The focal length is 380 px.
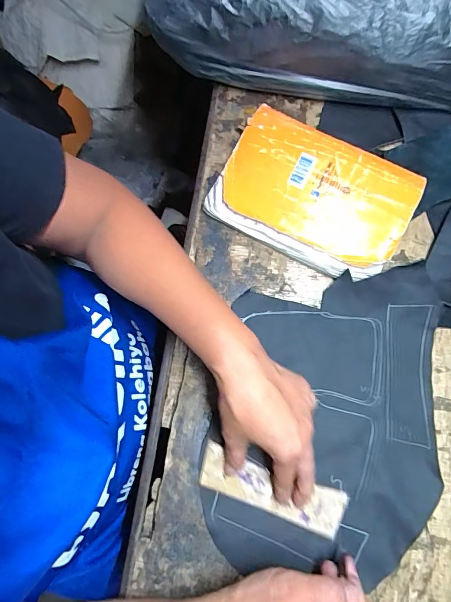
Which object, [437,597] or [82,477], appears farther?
[437,597]

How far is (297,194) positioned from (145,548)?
0.369 metres

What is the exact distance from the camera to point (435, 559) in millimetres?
329

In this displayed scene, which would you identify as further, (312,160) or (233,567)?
(312,160)

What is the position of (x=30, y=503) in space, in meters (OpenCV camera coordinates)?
(-0.120, 0.124, 0.233)

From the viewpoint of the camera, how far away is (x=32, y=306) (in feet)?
0.824

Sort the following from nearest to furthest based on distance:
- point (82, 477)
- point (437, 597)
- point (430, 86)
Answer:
1. point (82, 477)
2. point (437, 597)
3. point (430, 86)

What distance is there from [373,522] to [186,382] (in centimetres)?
20.8

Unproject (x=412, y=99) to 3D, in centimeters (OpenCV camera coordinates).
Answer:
(21.1, -22.8, 42.7)

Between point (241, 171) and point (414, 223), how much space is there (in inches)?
7.86

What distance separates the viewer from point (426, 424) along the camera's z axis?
35.8 centimetres

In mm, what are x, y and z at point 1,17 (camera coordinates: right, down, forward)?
(-592, -750, 1002)

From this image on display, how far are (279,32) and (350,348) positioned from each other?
13.10 inches

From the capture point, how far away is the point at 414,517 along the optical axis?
33.4 centimetres

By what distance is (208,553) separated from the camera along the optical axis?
0.331 m

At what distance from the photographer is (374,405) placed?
362mm

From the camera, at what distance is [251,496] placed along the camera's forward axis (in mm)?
340

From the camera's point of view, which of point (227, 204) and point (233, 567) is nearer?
point (233, 567)

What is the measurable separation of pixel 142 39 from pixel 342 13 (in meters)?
0.846

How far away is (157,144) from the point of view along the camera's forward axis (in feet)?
3.445

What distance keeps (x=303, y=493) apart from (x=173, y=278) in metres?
0.214

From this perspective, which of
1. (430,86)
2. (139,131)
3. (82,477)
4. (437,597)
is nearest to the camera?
(82,477)

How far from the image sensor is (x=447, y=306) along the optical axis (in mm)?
384
